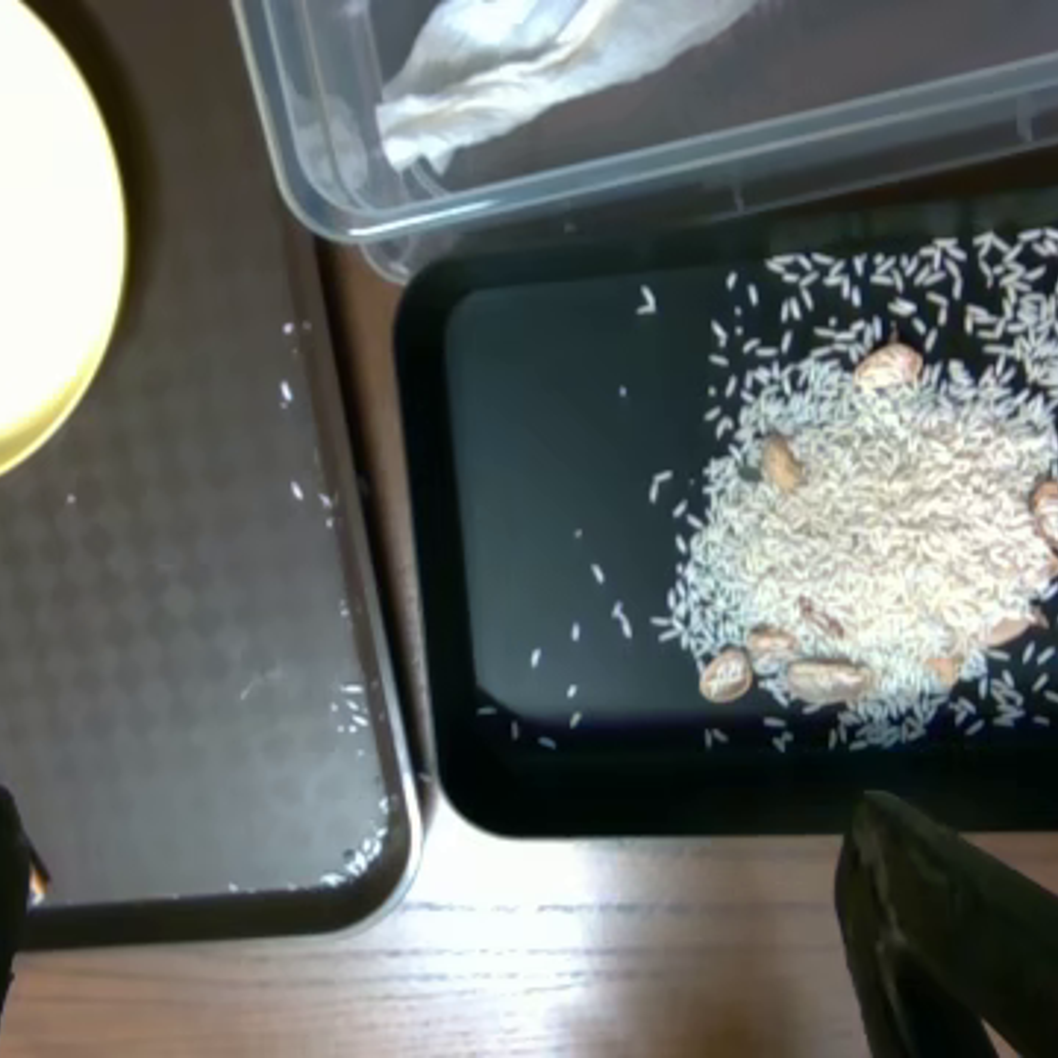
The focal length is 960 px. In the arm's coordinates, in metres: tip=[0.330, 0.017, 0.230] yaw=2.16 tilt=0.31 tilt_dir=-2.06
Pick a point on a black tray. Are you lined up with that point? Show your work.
Black tray: at (530, 459)
Where the gripper would land: (528, 522)
Error right in the image ≈ 0.000 m
Error up in the image ≈ 0.022 m
Image right, in the arm's axes = (cos(yaw), sin(yaw)) = (cos(2.16), sin(2.16)) = (-0.556, 0.831)
Image up, in the arm's axes = (-sin(yaw), cos(yaw)) = (-0.831, -0.556)
Move = error right × image right + error up × image up = 0.000 × (-0.556, 0.831) + 0.022 × (-0.831, -0.556) = (-0.018, -0.012) m
Target = tip + move = (0.330, 0.017) + (-0.018, -0.012) = (0.312, 0.005) m
Length of the move = √((-0.018)² + (-0.012)²) = 0.022 m
Lined up (within 0.02 m)? 0.022 ≥ 0.02, so no
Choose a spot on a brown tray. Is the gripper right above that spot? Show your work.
Brown tray: at (130, 592)
Where the gripper would land: (528, 522)
Error right in the image ≈ -0.147 m
Error up in the image ≈ -0.031 m
Image right, in the arm's axes = (cos(yaw), sin(yaw)) = (cos(2.16), sin(2.16)) = (-0.556, 0.831)
Image up, in the arm's axes = (-sin(yaw), cos(yaw)) = (-0.831, -0.556)
Move = error right × image right + error up × image up = -0.147 × (-0.556, 0.831) + (-0.031) × (-0.831, -0.556) = (0.107, -0.105) m
Target = tip + move = (0.330, 0.017) + (0.107, -0.105) = (0.437, -0.088) m
Length of the move = √(0.107² + (-0.105)²) = 0.150 m
Lined up (within 0.02 m)? 0.150 ≥ 0.02, so no
